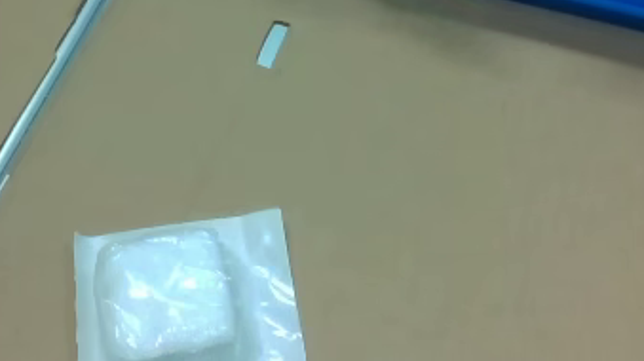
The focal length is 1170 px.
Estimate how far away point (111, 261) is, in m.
0.44
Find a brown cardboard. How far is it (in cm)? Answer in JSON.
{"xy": [572, 263], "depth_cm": 47.1}
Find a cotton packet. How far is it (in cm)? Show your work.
Position in the image: (189, 312)
Edge pixels: (77, 326), (295, 298)
Apparent size = sqrt((295 - 77)^2 + (326 - 298)^2) = 220 px
Actual size ≈ 8.5 cm
Depth = focal length * actual size / apparent size = 1170 * 8.5 / 220 = 45.2 cm
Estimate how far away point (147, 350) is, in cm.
42.1
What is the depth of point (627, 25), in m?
0.54
